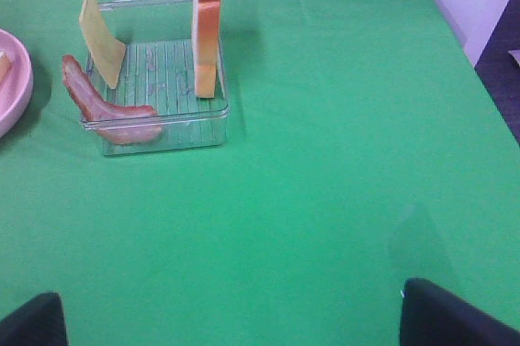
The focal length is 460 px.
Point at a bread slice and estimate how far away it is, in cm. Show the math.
Location: (209, 51)
Opposite edges: (193, 45), (217, 46)
Span in the image = sqrt((217 - 193)**2 + (46 - 45)**2) = 24 px
True span ~ 2.2 cm
Distance from the camera = focal length * true span / span in the image = 460 * 2.2 / 24 = 42.2 cm
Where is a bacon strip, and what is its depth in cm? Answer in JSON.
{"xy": [96, 109], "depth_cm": 42.0}
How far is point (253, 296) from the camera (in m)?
0.352
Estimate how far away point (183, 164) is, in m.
0.431
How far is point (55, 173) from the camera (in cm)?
43.0
